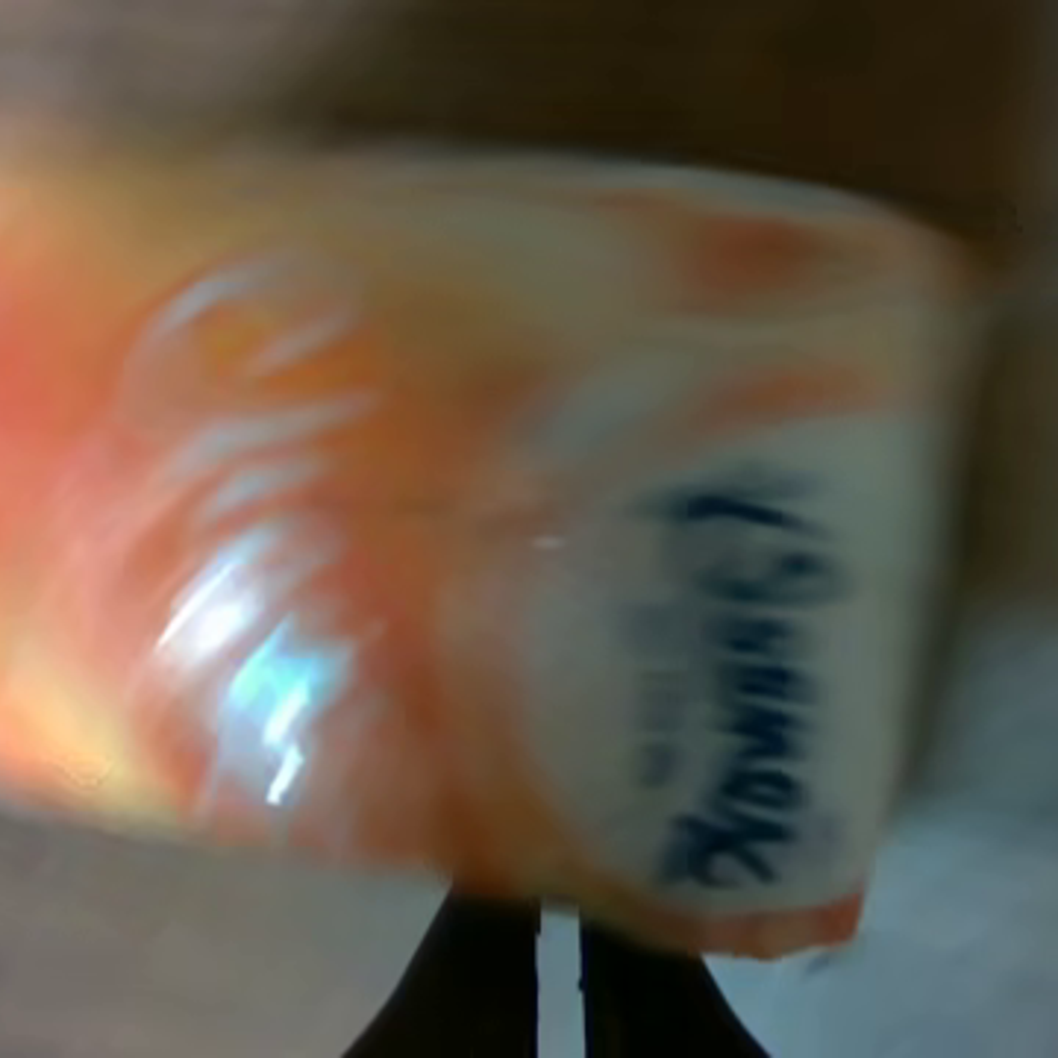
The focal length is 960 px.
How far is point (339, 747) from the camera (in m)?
0.069
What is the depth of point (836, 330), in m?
0.064
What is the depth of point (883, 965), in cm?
10.1
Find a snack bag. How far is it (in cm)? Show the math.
Position in the image: (427, 442)
Endpoints: (356, 863), (438, 156)
Size in pixels = sqrt((438 - 356)**2 + (863 - 156)**2) = 712 px
Actual size ~ 5.1 cm
Distance from the camera = focal length * actual size / size in pixels = 960 * 5.1 / 712 = 6.9 cm
